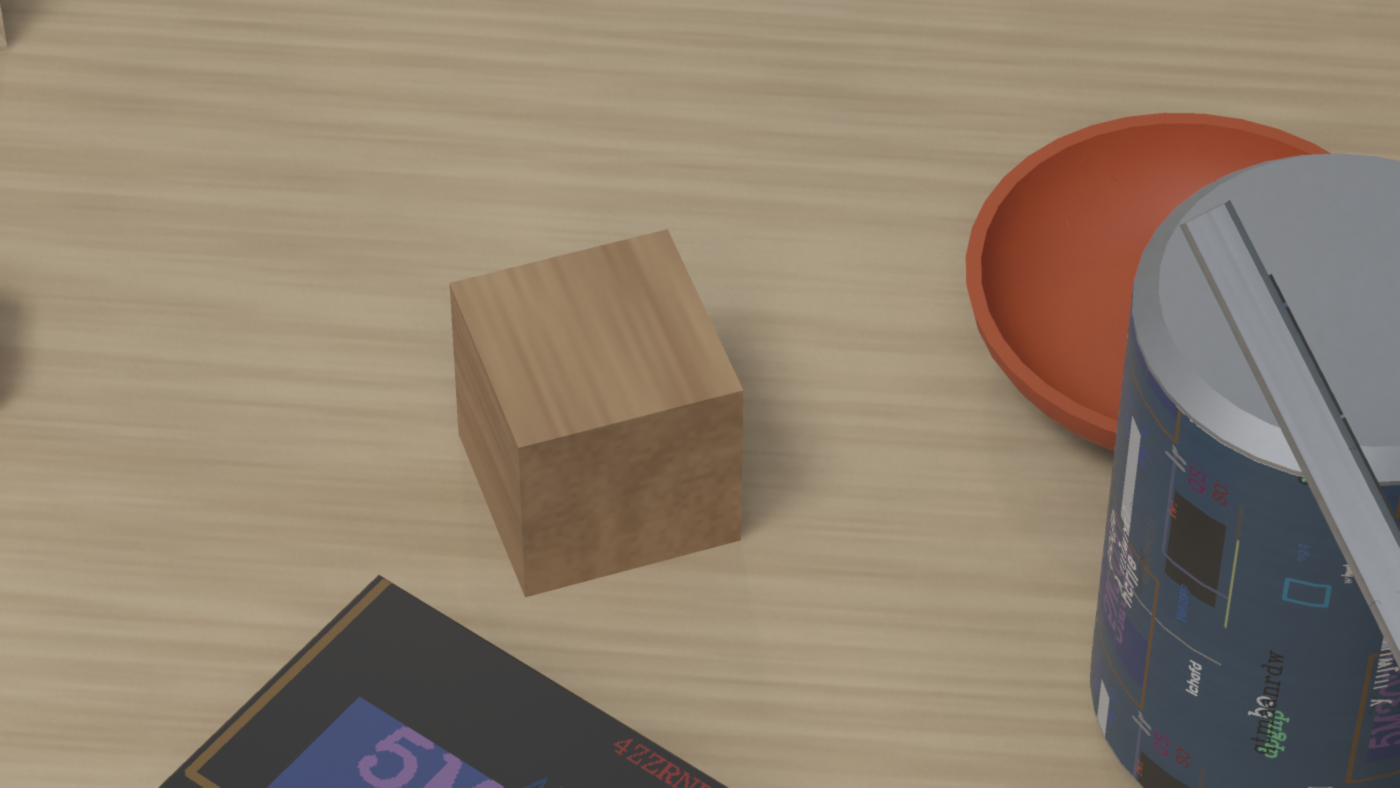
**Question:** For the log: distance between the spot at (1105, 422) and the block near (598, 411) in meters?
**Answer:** ~0.098 m

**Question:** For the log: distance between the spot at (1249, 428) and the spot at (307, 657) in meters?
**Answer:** ~0.178 m

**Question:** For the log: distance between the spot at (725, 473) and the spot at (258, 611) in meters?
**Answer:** ~0.091 m

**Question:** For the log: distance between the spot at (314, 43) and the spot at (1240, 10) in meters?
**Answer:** ~0.196 m

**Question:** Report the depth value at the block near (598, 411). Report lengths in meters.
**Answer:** ~0.793 m

